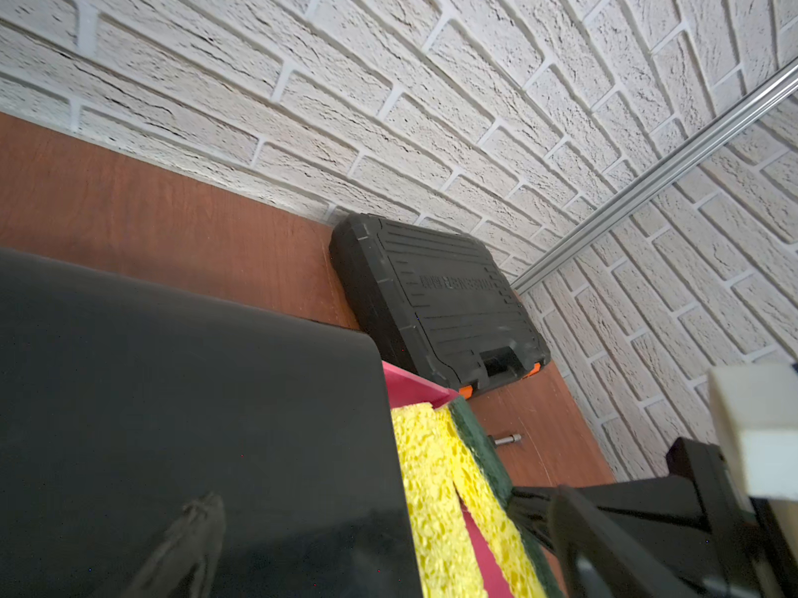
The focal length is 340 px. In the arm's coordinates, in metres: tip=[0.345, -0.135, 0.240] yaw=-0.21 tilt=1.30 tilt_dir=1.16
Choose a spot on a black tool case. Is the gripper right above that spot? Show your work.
Black tool case: pixel (439, 310)
Going straight down, the gripper lands at: (311, 537)
Gap right in the image ≈ 0.185 m
Gap up in the image ≈ 0.284 m
Image right, in the arm's axes = (cos(yaw), sin(yaw)) = (cos(-0.21), sin(-0.21)) = (0.978, -0.208)
Image up, in the arm's axes = (-sin(yaw), cos(yaw)) = (0.208, 0.978)
Move = gap right · image right + gap up · image up = 0.185 · (0.978, -0.208) + 0.284 · (0.208, 0.978) = (0.240, 0.239) m
Target = tip + move = (0.345, -0.135) + (0.240, 0.239) = (0.585, 0.104) m
Distance to move = √(0.240² + 0.239²) = 0.339 m
Lined up (within 0.02 m)? 0.339 ≥ 0.02, so no
